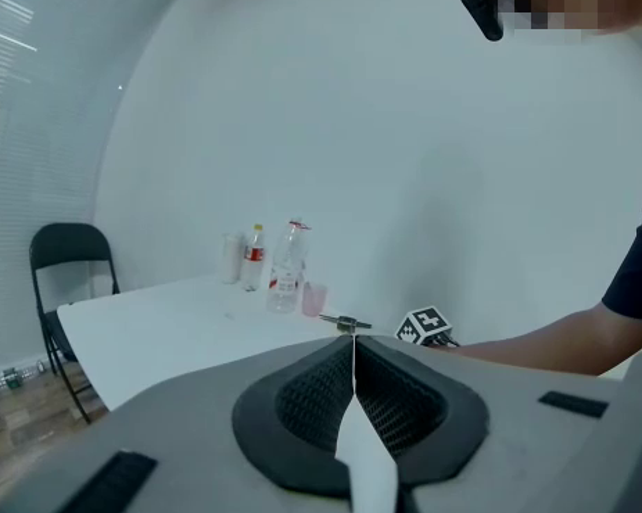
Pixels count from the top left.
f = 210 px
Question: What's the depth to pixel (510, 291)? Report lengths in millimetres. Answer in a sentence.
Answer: Relative to the camera, pixel (510, 291) sits at a depth of 526 mm.

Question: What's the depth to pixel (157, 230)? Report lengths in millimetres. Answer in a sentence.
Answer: Relative to the camera, pixel (157, 230) sits at a depth of 1016 mm.

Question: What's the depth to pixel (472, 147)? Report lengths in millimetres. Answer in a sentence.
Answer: Relative to the camera, pixel (472, 147) sits at a depth of 515 mm.

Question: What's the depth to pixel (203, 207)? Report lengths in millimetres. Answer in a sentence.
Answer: Relative to the camera, pixel (203, 207) sits at a depth of 888 mm.

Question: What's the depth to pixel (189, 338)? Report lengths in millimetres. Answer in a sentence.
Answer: Relative to the camera, pixel (189, 338) sits at a depth of 449 mm.

